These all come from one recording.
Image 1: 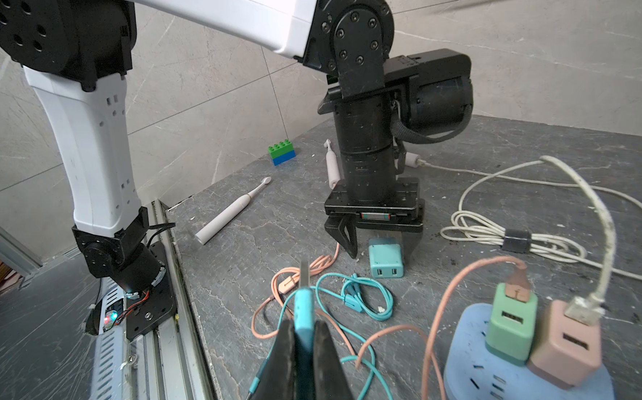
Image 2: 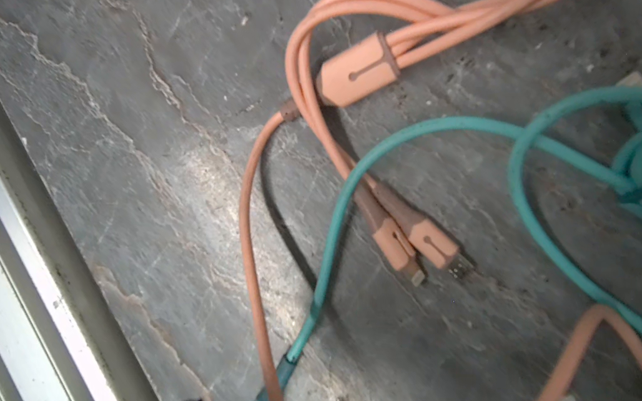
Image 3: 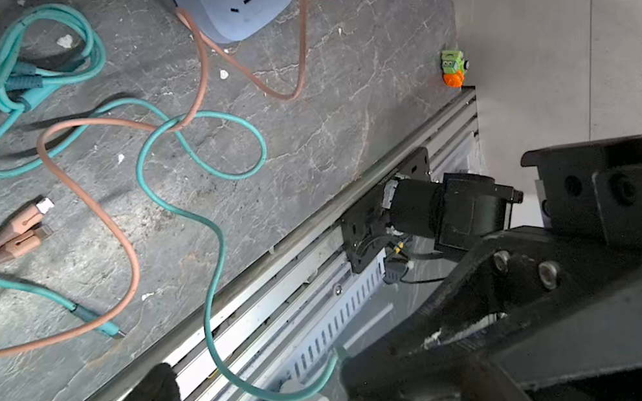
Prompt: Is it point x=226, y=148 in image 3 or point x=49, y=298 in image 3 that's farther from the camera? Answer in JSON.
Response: {"value": "point x=226, y=148 in image 3"}

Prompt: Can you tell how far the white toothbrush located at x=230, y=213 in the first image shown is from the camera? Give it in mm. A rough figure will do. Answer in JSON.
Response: {"value_mm": 496}

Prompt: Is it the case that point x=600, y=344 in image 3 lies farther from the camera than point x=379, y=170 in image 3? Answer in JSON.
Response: {"value": false}

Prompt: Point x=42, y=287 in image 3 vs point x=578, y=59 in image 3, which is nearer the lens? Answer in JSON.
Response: {"value": "point x=42, y=287 in image 3"}

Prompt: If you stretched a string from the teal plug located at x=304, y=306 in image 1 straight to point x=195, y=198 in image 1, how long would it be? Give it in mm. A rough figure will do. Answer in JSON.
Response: {"value_mm": 607}

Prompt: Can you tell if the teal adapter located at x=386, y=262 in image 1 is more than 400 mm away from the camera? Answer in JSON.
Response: {"value": false}

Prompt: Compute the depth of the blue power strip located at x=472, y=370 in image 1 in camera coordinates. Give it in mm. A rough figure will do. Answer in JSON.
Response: {"value_mm": 217}

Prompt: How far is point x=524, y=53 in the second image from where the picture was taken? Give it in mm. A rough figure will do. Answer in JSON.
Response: {"value_mm": 128}

